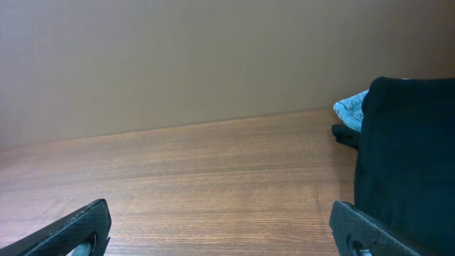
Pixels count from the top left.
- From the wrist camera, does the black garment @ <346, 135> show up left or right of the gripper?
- Right
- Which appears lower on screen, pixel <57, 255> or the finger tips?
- Pixel <57, 255>
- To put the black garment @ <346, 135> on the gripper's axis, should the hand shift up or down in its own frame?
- Down
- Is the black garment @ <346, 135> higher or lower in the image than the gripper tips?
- Higher
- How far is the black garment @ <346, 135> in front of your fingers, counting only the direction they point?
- 329 mm
